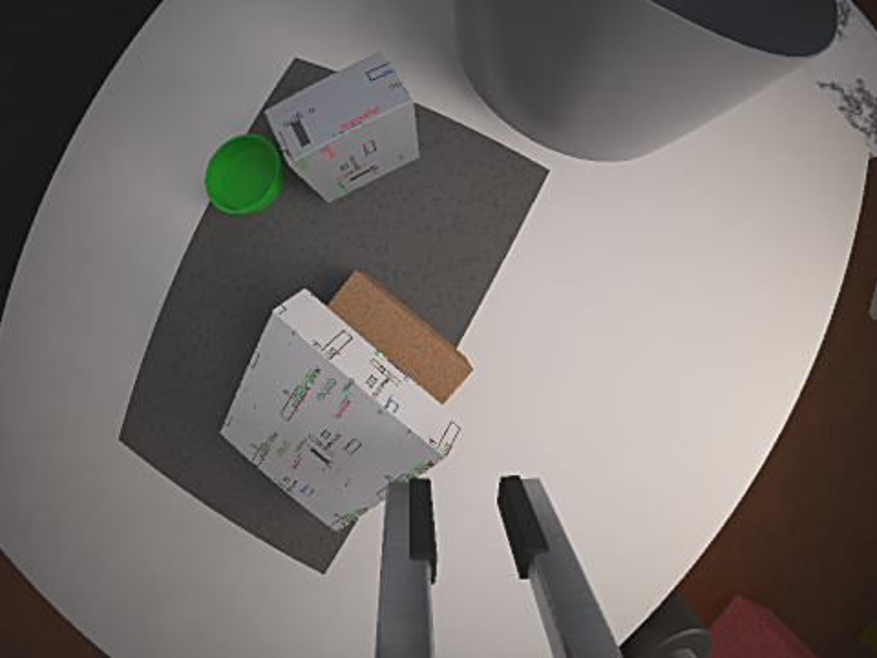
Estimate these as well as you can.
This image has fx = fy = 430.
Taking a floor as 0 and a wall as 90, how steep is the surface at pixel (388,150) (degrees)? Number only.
90
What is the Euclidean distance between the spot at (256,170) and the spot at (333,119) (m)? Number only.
0.115
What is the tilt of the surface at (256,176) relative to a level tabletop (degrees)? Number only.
0
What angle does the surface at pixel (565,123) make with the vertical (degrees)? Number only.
3
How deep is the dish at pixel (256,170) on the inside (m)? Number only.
0.016
